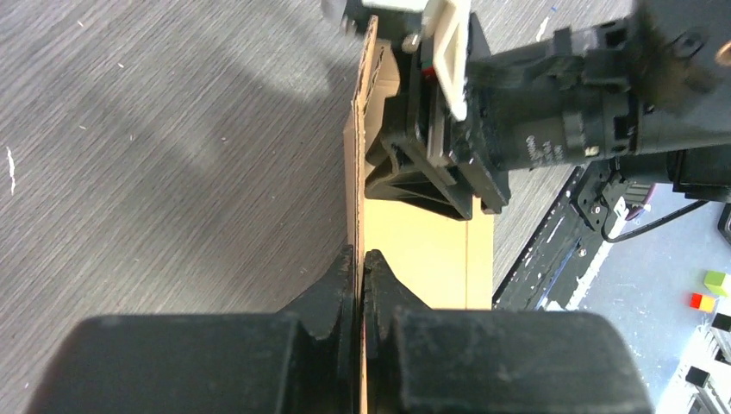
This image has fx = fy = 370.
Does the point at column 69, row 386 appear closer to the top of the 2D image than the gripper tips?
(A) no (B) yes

(A) no

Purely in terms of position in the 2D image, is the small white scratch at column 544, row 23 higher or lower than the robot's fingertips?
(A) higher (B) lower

(A) higher

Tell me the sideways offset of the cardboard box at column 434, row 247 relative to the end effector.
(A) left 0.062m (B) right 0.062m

(B) right 0.062m

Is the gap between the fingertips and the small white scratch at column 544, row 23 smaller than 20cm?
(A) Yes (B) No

(B) No

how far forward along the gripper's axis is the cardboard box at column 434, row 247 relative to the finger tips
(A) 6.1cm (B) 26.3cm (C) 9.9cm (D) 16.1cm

(C) 9.9cm

